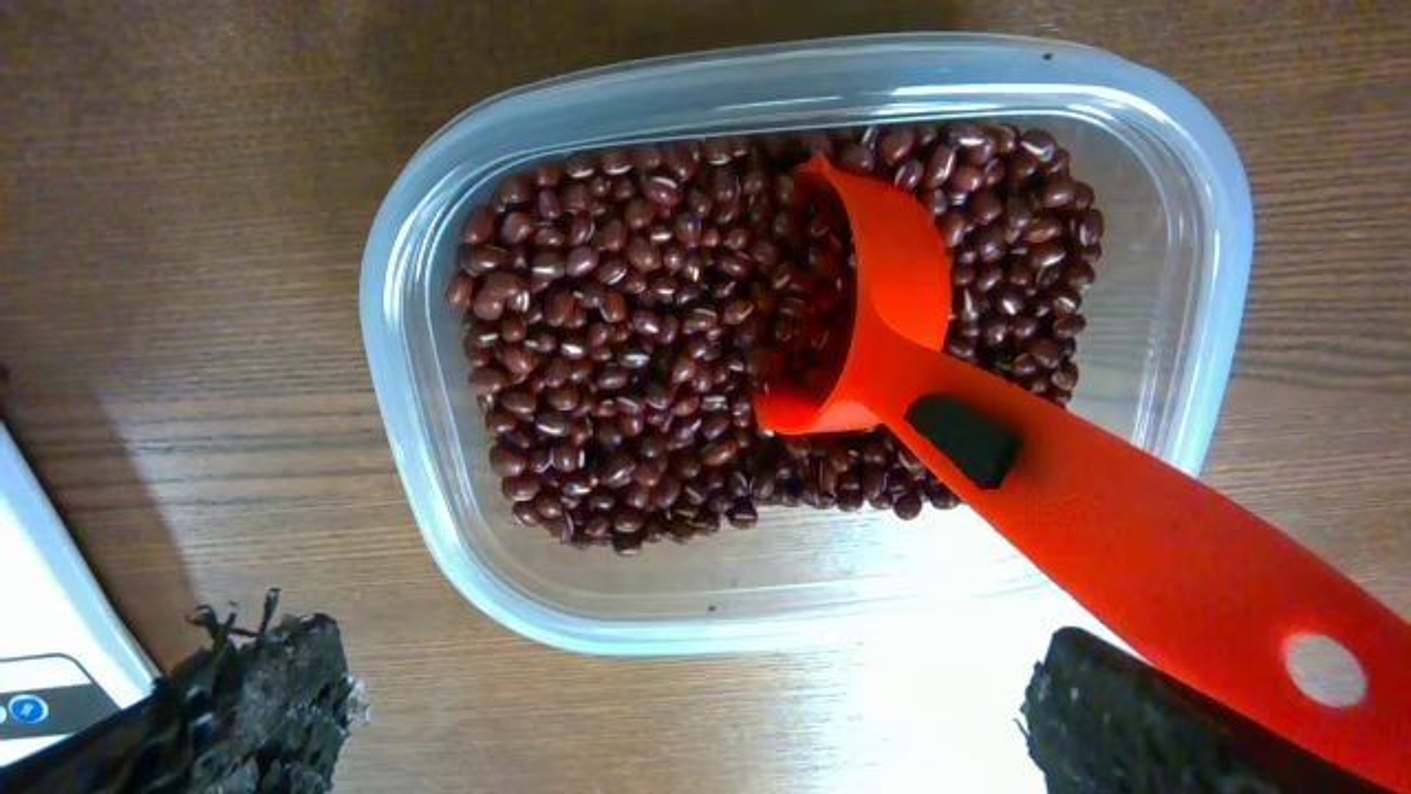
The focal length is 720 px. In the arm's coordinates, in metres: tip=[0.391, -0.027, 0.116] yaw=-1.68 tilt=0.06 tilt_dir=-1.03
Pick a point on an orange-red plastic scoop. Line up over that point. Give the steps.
Orange-red plastic scoop: at (1187, 574)
Where the gripper would land: (685, 419)
Gap right in the picture ≈ 0.054 m
Gap up in the picture ≈ 0.019 m (as if seen from straight overhead; perspective puts the point's pixel below the landing spot)
Picture right, in the arm's axes = (cos(yaw), sin(yaw)) = (cos(-1.68), sin(-1.68)) = (-0.109, -0.994)
Picture up, in the arm's axes = (-sin(yaw), cos(yaw)) = (0.994, -0.109)
Move = gap right · picture right + gap up · picture up = 0.054 · (-0.109, -0.994) + 0.019 · (0.994, -0.109) = (0.013, -0.056) m
New position = tip + move = (0.391, -0.027) + (0.013, -0.056) = (0.404, -0.083) m
Distance to move = √(0.013² + (-0.056)²) = 0.057 m
Already lined up (within 0.02 m)? 0.057 ≥ 0.02, so no
